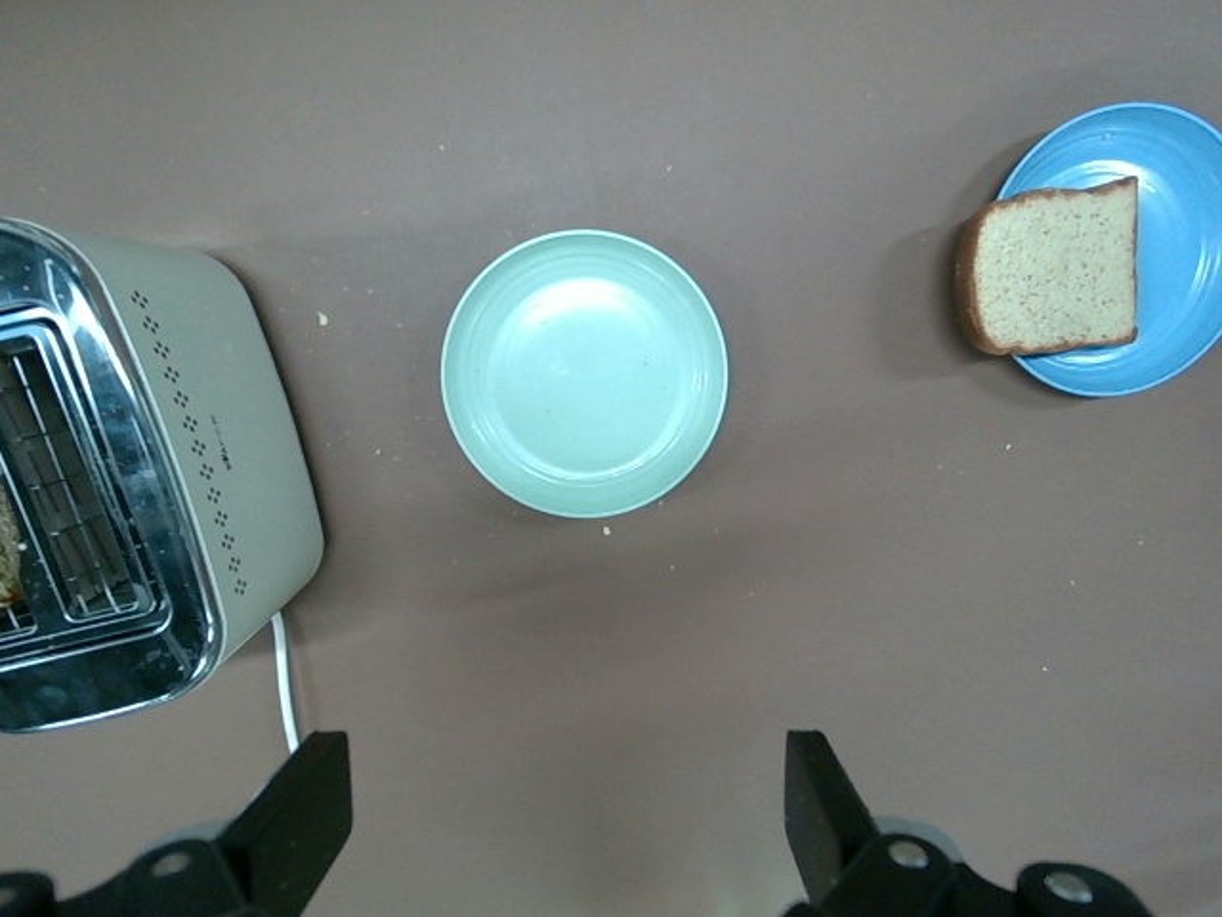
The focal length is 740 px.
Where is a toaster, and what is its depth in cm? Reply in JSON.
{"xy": [210, 440], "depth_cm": 40.1}
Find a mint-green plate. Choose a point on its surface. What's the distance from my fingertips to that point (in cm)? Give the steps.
Where the fingertips would meet: pixel (570, 746), depth ≈ 16.4 cm
Mint-green plate: pixel (583, 373), depth ≈ 53.0 cm
Ahead = object depth - fingertip depth = 53.0 - 16.4 = 36.6 cm
Right of the fingertips ≈ -1.4 cm
Down from the fingertips ≈ -12.9 cm
Total distance = √(ahead² + right² + down²) = √(36.6² + (-1.4)² + (-12.9)²) = 38.8 cm
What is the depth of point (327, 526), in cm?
54.9
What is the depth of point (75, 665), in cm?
37.1
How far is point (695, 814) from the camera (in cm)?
61.4
